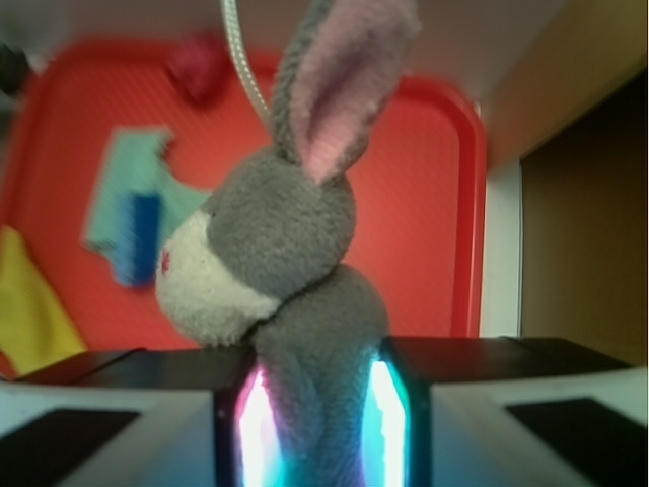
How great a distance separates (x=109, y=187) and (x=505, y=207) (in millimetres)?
330

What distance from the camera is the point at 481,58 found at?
0.874 ft

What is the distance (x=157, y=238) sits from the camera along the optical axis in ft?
0.858

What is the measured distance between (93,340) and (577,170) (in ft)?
1.302

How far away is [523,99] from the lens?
249 mm

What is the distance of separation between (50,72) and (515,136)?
0.406 meters

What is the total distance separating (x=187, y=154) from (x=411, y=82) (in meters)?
0.202

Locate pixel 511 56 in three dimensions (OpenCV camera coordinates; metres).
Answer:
(0.166, -0.157, 0.257)

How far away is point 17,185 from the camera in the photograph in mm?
271

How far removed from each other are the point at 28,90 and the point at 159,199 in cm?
16.9

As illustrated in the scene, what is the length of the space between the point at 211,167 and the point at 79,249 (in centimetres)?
13.0

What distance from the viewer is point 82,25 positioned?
0.270 metres

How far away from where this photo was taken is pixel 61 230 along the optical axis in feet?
0.890

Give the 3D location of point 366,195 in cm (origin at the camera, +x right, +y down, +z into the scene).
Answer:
(4.8, -4.4, 27.8)

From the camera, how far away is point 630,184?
0.186 metres

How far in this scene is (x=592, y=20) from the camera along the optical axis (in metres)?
0.178

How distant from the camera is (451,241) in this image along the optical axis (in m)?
0.276

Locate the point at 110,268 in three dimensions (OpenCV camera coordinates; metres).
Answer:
(-0.163, 0.016, 0.269)
